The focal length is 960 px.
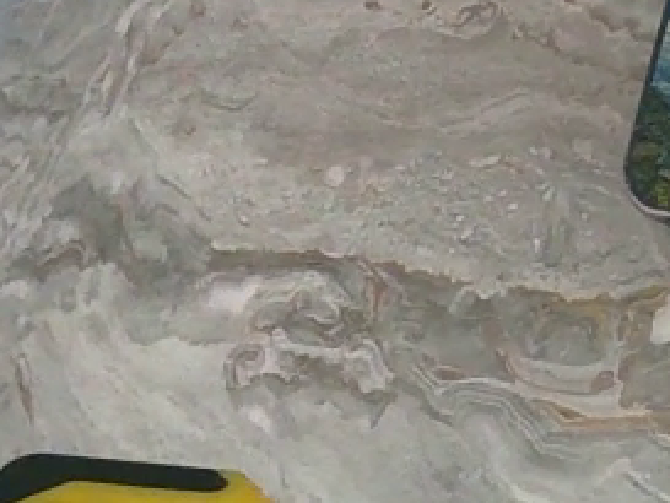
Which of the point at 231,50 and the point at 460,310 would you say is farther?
the point at 231,50

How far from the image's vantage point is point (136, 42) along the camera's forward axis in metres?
0.584

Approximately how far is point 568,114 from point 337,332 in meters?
0.135

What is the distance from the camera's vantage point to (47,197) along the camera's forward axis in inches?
24.25

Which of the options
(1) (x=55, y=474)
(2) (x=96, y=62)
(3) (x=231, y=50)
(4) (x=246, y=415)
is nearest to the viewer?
(1) (x=55, y=474)

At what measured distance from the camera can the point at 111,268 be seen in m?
0.547

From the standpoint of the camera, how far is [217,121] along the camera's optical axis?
20.07 inches

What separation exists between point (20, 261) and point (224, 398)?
0.754 ft

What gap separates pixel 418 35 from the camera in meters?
0.422

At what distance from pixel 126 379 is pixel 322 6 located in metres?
0.220

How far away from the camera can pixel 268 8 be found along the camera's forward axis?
501 millimetres

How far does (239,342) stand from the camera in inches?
18.05

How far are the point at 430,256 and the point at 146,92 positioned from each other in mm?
248

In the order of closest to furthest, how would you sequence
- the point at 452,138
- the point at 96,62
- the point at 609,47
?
1. the point at 609,47
2. the point at 452,138
3. the point at 96,62

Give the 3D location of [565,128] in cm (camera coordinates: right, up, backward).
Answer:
(8.7, 4.6, -35.9)

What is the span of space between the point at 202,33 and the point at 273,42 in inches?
2.53

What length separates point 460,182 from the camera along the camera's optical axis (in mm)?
388

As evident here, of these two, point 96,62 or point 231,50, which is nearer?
point 231,50

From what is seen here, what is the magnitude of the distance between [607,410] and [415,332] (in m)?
0.090

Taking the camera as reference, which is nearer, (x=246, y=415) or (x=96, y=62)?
(x=246, y=415)

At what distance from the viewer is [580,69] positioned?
36.0 cm

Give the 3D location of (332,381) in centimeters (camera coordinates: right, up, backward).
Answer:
(-0.1, -5.6, -41.1)

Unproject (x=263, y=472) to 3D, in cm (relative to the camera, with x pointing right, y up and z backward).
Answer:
(-3.2, -9.9, -42.8)
